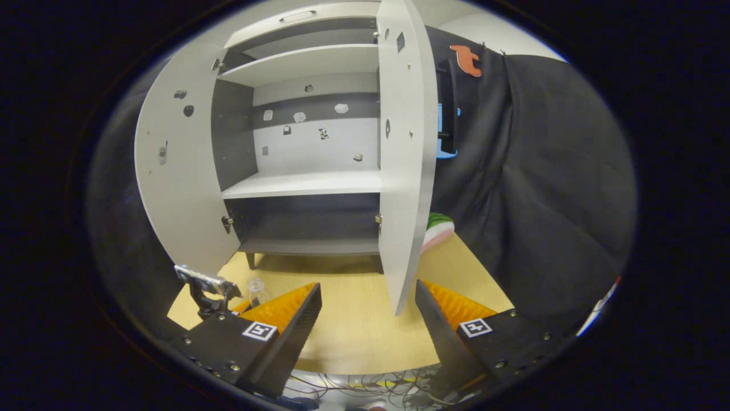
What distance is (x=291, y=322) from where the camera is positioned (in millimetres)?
81

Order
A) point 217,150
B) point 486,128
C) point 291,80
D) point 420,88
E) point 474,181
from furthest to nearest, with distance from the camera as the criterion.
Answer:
point 474,181
point 486,128
point 291,80
point 217,150
point 420,88

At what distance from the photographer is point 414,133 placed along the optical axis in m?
0.174

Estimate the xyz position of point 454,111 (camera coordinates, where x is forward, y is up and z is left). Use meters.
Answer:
(0.152, 0.121, -0.096)

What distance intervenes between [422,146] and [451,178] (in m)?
0.714

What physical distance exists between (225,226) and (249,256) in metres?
0.210

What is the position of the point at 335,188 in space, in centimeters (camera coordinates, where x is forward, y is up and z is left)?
(42.4, 5.9, 7.2)

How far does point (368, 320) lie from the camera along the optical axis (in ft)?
1.320

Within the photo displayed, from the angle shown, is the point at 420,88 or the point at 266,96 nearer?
the point at 420,88

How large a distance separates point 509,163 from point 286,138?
102.7 centimetres

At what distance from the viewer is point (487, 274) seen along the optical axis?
50.0 cm

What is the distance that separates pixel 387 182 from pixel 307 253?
0.358 m

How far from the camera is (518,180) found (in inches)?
25.87

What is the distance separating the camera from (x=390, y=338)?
34.4 cm

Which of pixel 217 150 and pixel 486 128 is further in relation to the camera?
pixel 486 128

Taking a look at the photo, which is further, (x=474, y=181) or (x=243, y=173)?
(x=474, y=181)

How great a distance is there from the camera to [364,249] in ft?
1.835

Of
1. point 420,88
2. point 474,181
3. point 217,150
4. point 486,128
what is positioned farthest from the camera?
point 474,181

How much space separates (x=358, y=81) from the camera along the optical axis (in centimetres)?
50.9

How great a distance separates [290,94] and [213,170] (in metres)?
0.417

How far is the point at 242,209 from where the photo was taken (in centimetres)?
52.4

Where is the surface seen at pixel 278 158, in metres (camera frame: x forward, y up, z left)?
(0.622, 0.226, 0.335)

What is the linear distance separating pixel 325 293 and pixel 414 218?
1.453 feet
